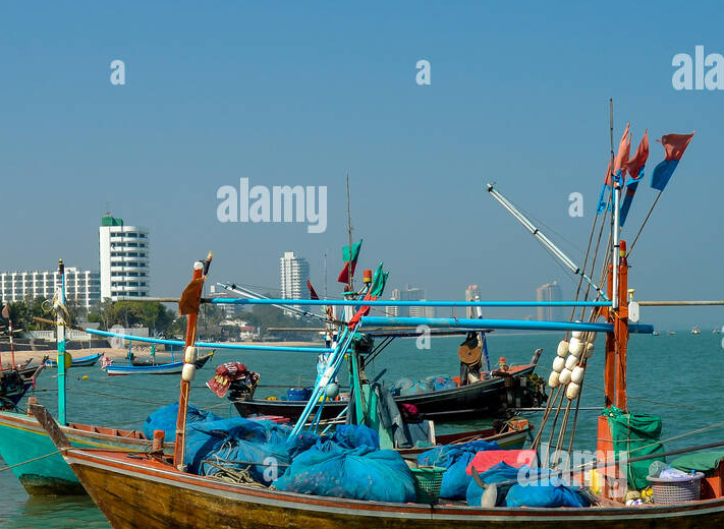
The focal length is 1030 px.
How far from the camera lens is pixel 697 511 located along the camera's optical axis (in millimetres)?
13891

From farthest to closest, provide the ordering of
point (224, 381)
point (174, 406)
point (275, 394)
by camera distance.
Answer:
point (275, 394) → point (224, 381) → point (174, 406)

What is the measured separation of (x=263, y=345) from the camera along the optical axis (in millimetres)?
17388

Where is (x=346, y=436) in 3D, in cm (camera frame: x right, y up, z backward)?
(-24, -261, -1561)

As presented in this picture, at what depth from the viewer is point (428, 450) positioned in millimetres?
16419

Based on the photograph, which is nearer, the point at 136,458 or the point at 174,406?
the point at 136,458

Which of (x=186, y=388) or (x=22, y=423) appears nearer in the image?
(x=186, y=388)

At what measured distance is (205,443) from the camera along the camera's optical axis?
1319 cm

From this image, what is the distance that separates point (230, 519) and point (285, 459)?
1.32 metres

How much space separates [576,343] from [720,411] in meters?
28.1

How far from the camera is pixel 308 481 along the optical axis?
1232 centimetres

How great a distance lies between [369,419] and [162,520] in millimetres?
5765

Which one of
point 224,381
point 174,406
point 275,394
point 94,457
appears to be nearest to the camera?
point 94,457

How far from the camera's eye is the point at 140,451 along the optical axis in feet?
51.8

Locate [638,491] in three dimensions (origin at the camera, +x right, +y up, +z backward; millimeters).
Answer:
(3756, -3106, -14465)

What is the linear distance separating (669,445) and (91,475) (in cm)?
1873

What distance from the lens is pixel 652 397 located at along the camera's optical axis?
1841 inches

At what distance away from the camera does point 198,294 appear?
1194 cm

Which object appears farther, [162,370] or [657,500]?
[162,370]

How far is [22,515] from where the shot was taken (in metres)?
17.1

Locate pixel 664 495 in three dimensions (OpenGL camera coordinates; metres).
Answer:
(3.96, -3.05, -13.99)

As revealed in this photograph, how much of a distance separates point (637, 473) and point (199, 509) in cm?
631

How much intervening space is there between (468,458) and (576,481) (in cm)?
148
